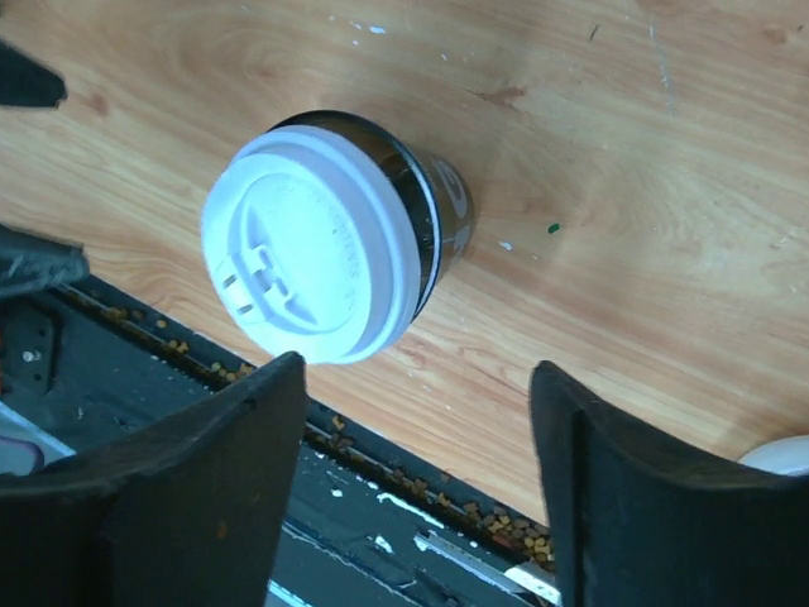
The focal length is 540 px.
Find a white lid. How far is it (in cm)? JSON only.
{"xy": [307, 230], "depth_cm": 18.3}
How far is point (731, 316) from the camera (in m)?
0.246
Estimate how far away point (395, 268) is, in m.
0.181
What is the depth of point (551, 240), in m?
0.266
